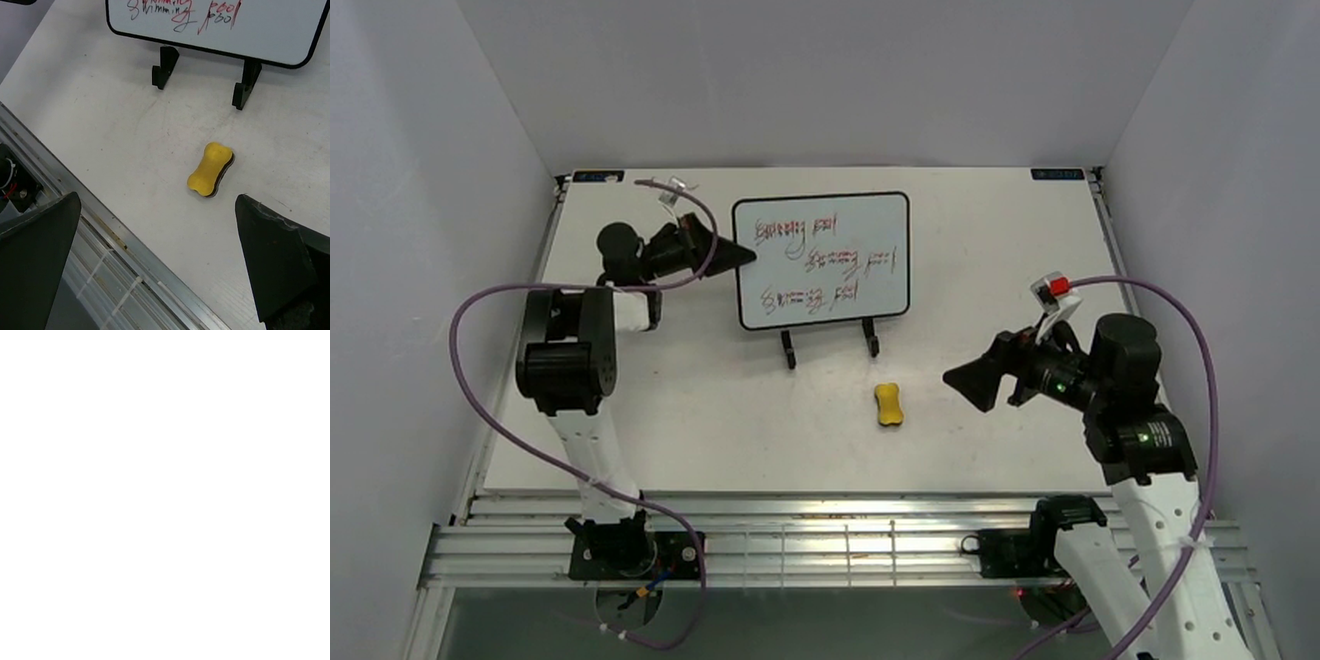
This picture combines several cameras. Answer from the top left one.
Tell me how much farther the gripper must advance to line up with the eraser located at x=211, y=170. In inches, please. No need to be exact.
That'd be 6 in.
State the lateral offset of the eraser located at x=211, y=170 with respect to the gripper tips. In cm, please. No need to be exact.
About 6 cm to the right, I think.
